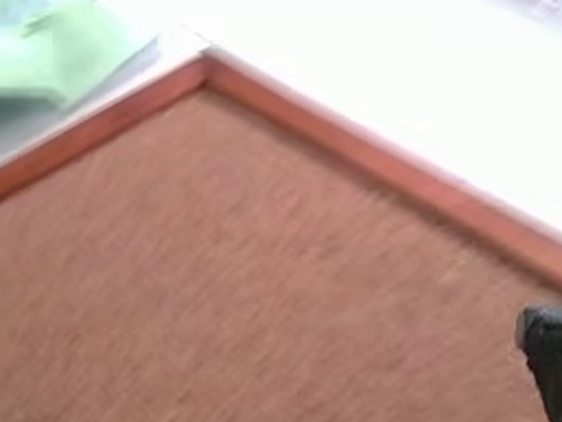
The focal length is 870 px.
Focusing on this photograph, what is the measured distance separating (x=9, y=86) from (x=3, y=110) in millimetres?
10

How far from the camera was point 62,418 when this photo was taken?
233 mm

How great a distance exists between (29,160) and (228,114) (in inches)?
3.13

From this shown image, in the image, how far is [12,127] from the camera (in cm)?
35.0

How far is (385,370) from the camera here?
0.24 metres

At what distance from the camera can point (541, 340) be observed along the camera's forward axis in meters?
0.10

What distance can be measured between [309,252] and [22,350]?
3.79 inches

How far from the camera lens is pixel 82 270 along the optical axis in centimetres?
28.1

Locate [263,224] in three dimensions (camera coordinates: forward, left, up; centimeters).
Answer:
(29.4, 0.6, -0.5)

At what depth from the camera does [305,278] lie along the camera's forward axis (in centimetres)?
27.3

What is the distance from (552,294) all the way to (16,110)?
0.731 ft

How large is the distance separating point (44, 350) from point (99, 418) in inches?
1.30

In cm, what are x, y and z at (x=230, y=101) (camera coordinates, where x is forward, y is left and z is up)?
(35.0, 2.1, 4.3)

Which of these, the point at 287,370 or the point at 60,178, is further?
the point at 60,178

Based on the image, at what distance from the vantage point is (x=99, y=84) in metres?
0.37

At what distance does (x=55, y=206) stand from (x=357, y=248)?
0.11 metres

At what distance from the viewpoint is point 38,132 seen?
0.35m

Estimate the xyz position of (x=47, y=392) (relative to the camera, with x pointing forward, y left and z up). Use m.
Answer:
(0.241, 0.068, -0.053)

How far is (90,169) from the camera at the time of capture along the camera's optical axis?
0.32m

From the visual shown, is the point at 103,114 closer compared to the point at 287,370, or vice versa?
the point at 287,370

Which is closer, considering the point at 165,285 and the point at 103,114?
the point at 165,285
